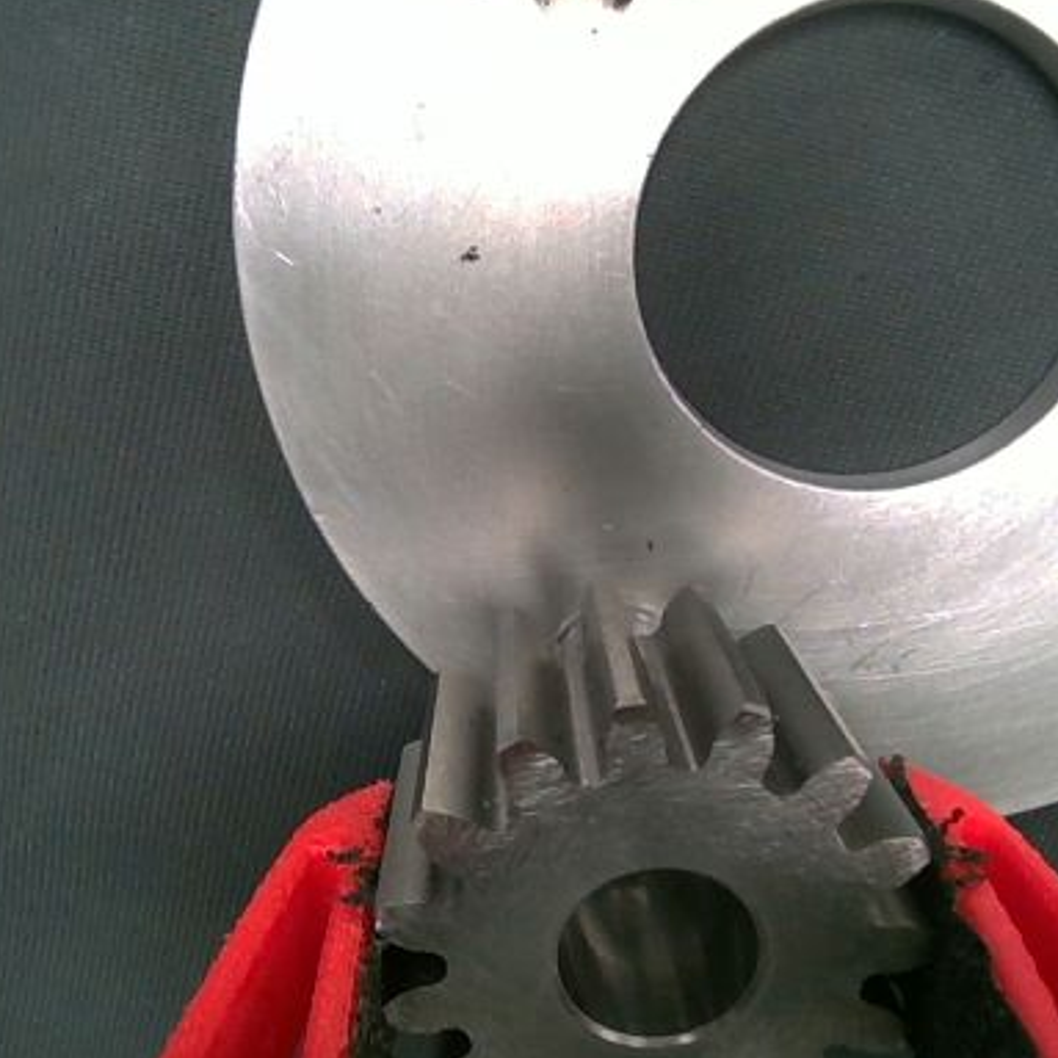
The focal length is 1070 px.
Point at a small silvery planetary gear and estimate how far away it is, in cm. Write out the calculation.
Location: (650, 860)
Opposite edges: (382, 883), (904, 883)
Apparent size = 904 - 382 = 522 px
Physical size ≈ 3.8 cm
Distance = focal length · physical size / apparent size = 1070 · 3.8 / 522 = 7.8 cm
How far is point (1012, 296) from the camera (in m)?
0.11
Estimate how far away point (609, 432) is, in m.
0.12
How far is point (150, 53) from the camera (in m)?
0.11
